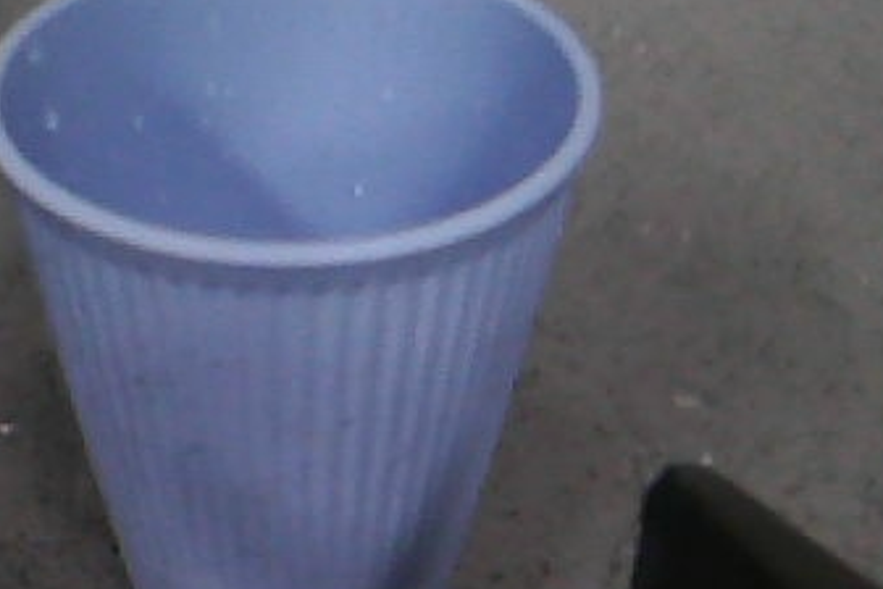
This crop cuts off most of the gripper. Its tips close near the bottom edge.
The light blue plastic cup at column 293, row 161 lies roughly 0.107 m from the fingertips.
